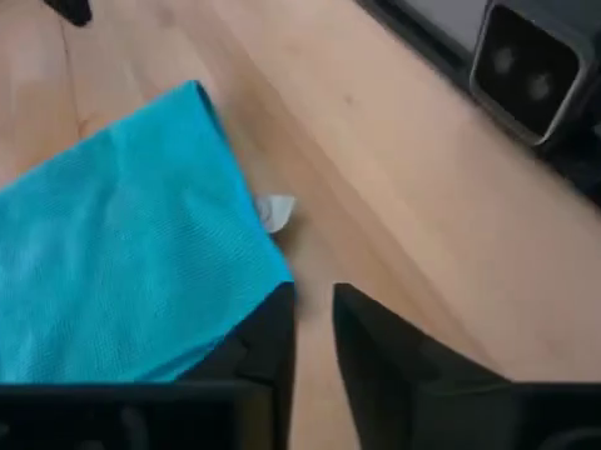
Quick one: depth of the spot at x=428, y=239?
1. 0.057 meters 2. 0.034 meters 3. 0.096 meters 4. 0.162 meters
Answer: 4.
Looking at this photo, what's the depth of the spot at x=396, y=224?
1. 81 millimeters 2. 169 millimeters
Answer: 2.
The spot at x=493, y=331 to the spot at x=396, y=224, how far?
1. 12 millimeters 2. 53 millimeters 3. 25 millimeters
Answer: 2.
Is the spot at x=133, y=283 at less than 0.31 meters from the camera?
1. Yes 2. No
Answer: 1.
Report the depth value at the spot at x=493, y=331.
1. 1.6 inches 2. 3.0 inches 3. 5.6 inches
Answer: 3.
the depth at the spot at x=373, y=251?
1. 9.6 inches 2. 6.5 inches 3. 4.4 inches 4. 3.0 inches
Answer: 2.
